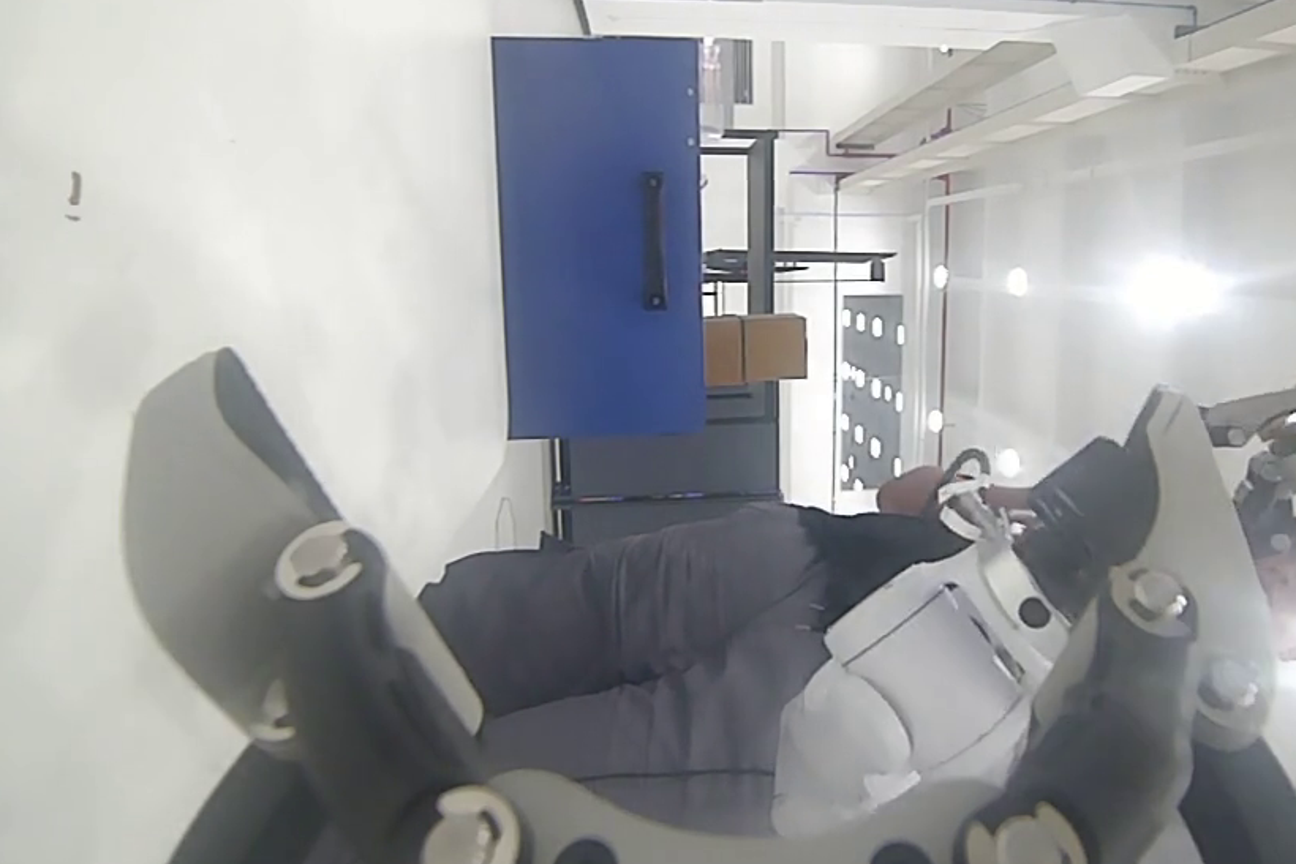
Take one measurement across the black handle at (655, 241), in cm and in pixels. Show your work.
Real span ≈ 13.7 cm
Endpoints: (654, 171), (656, 310)
Span in the image = √((656 − 654)² + (310 − 171)²) = 139 px
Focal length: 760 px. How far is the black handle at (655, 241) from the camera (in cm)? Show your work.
Depth = focal length × real span ÷ span in the image = 760 × 13.7 ÷ 139 = 74.9 cm
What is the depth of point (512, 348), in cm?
71.6
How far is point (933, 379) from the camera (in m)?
7.681
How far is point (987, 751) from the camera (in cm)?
37.8
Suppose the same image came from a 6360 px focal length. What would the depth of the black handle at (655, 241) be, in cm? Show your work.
Depth = focal length × real span ÷ span in the image = 6360 × 13.7 ÷ 139 = 626.8 cm
